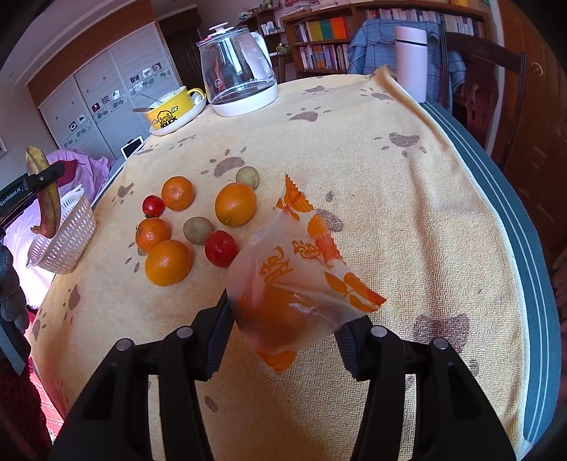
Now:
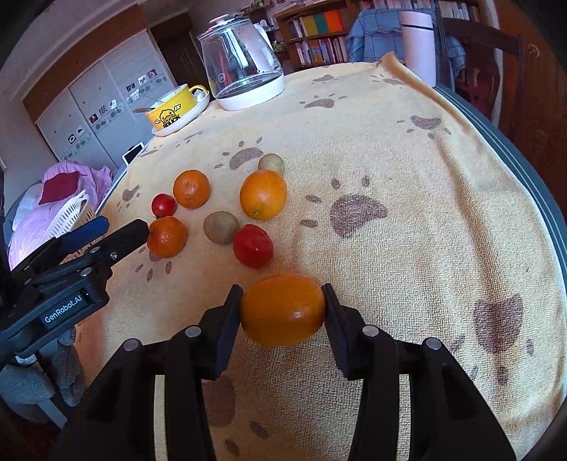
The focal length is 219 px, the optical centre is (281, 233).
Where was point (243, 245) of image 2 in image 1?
[212, 248]
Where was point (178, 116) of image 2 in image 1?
[175, 117]
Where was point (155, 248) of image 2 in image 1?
[142, 245]
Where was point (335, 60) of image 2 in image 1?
[337, 67]
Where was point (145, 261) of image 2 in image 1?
[134, 255]
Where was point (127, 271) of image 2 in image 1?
[117, 264]
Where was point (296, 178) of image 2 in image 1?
[268, 189]
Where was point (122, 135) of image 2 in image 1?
[123, 126]
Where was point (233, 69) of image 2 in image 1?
[228, 76]
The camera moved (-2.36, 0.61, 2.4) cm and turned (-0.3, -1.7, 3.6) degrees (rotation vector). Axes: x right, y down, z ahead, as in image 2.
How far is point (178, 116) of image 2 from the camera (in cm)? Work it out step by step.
Match in image 1: (175, 117)
Lens distortion: too large to triangulate
Depth by eye ~ 42.3 cm
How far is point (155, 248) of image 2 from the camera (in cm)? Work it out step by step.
Match in image 1: (142, 245)
Lens distortion: too large to triangulate
Depth by eye ~ 17.0 cm
